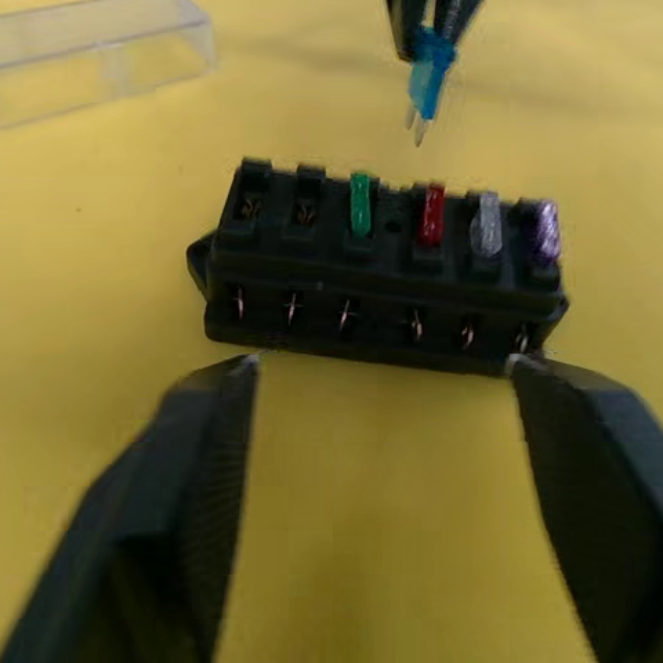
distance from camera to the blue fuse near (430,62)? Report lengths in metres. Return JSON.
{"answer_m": 0.111}

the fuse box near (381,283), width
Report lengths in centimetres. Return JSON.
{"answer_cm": 4.8}

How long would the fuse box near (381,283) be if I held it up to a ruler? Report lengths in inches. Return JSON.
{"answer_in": 4.1}

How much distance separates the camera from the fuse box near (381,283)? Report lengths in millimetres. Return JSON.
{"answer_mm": 136}

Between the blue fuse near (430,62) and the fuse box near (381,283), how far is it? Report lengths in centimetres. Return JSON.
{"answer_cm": 5.1}

